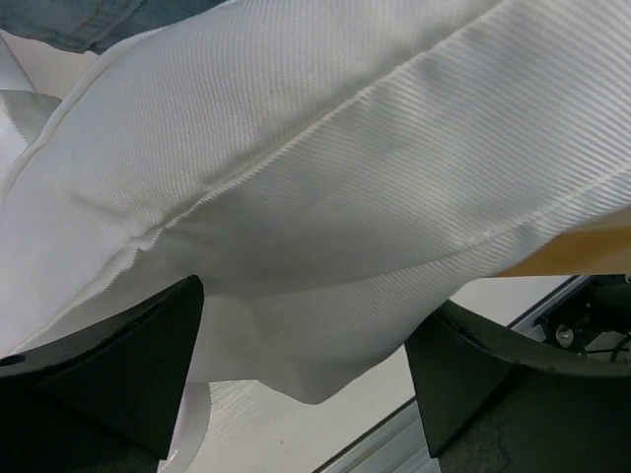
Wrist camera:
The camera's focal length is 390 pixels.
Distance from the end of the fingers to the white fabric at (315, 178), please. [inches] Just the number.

2.4

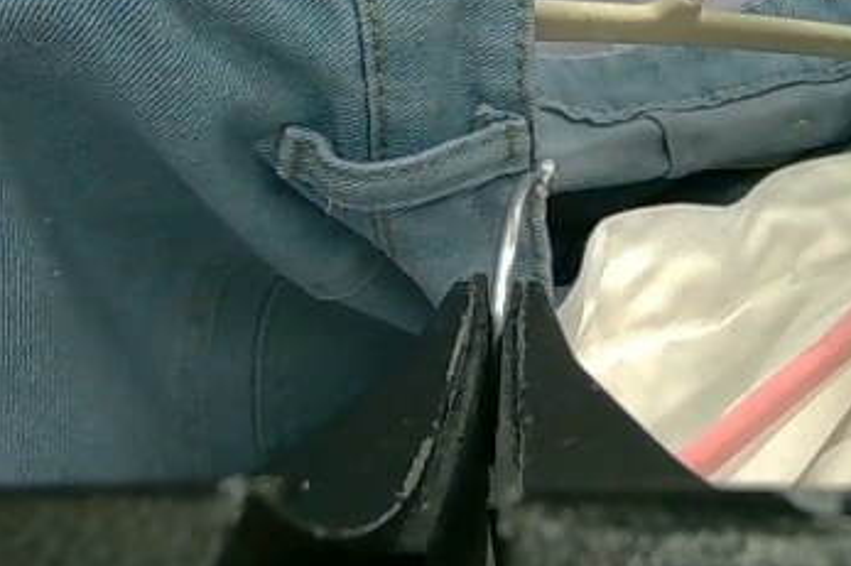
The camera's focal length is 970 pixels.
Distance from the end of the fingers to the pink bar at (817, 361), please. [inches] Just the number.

4.1

